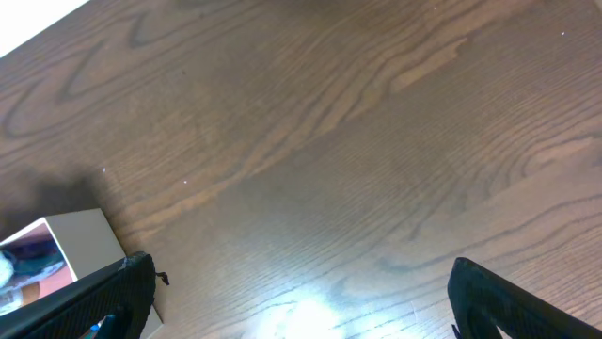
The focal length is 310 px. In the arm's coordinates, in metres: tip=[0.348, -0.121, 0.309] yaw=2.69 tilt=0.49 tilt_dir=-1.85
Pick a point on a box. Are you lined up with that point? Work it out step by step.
Box: pixel (80, 231)
Going straight down, the gripper lands at: (320, 207)
Offset right in the image: about -0.301 m
Offset up in the image: about -0.032 m
Image right, in the arm's axes = (cos(yaw), sin(yaw)) = (cos(2.69), sin(2.69)) = (-0.900, 0.436)
Image up, in the arm's axes = (-sin(yaw), cos(yaw)) = (-0.436, -0.900)
Move = offset right * image right + offset up * image up = -0.301 * (-0.900, 0.436) + (-0.032) * (-0.436, -0.900) = (0.285, -0.102) m
Target = tip + move = (0.348, -0.121) + (0.285, -0.102) = (0.633, -0.223) m
Length of the move = sqrt(0.285^2 + (-0.102)^2) = 0.303 m
Lined up (within 0.02 m)? 0.303 >= 0.02, so no
